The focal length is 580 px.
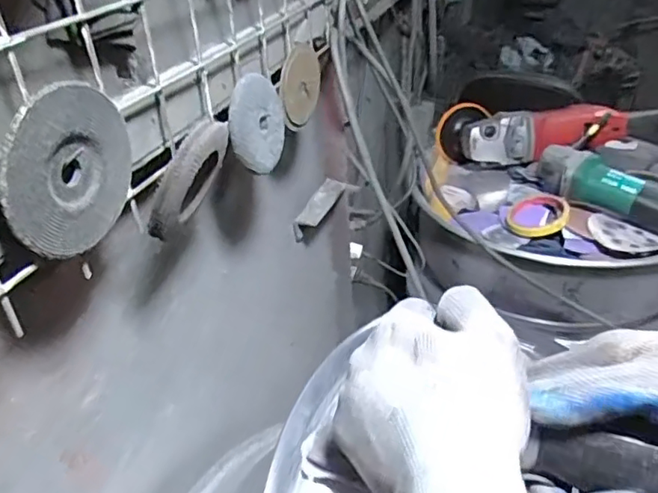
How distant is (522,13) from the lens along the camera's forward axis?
178.9 cm

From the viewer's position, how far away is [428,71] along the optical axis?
51.05 inches

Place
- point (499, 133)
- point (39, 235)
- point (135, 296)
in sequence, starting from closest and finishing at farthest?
point (39, 235) → point (135, 296) → point (499, 133)

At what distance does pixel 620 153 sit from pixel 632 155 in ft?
0.07

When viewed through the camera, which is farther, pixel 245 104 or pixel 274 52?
pixel 274 52

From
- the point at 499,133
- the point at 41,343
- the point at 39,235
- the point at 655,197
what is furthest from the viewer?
the point at 499,133

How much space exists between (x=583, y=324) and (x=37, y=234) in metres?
0.77

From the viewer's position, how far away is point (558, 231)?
82.9 cm

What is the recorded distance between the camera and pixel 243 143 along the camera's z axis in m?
0.48

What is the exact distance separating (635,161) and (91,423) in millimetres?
893

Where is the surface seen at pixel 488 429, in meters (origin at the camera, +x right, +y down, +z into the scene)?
(0.077, 0.088, 0.277)

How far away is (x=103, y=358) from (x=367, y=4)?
28.43 inches

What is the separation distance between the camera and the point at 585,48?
1749mm

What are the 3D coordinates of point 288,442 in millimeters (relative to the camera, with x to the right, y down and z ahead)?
(-25, 121, 357)

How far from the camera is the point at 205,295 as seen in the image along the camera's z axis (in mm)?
594

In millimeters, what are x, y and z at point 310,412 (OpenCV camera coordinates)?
(-12, 107, 371)

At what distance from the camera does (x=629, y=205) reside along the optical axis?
0.83 m

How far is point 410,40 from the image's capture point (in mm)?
1245

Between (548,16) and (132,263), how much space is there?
1.73m

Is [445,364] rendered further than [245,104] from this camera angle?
No

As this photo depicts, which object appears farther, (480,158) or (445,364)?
(480,158)

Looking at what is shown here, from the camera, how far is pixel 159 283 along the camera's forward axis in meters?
0.52

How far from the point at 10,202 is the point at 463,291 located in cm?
23.9
